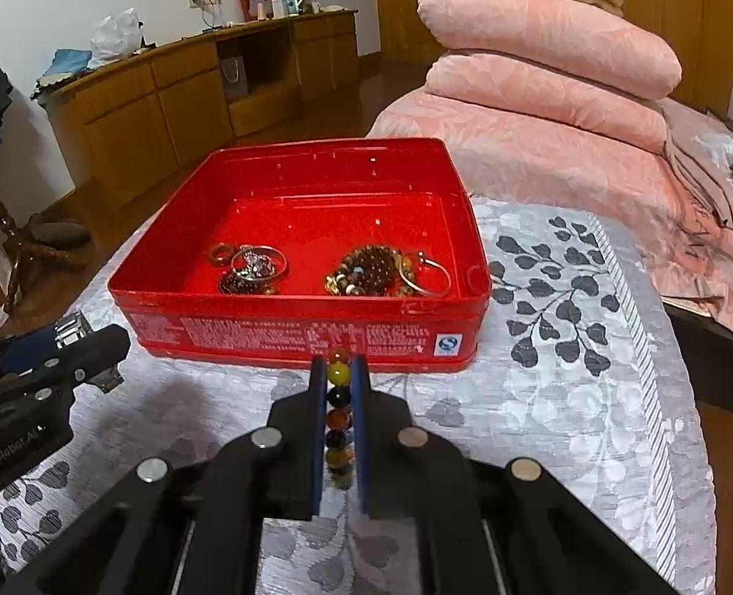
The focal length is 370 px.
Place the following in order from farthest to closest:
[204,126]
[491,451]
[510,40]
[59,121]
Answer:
[204,126] → [59,121] → [510,40] → [491,451]

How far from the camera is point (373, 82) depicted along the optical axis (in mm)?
2575

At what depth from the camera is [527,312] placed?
264mm

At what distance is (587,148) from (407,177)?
52.9 cm

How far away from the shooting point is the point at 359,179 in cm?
37.7

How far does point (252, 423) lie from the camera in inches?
8.23

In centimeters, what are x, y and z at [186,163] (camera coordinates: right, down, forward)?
(-84.2, -63.0, 150.6)

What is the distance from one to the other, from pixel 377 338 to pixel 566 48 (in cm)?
78.1

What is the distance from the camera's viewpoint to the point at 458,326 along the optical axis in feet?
0.654

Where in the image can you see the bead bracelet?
(338, 413)

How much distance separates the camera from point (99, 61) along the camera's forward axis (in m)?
1.002

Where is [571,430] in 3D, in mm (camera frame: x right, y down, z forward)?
(129, 84, 194)

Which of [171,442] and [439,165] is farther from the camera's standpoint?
[439,165]

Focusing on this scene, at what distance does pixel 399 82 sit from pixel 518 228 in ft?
9.076

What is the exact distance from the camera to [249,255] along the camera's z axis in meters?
0.311

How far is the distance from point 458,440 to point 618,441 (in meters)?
0.111

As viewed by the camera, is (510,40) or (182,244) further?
(510,40)

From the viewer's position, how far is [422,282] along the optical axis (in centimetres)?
28.9
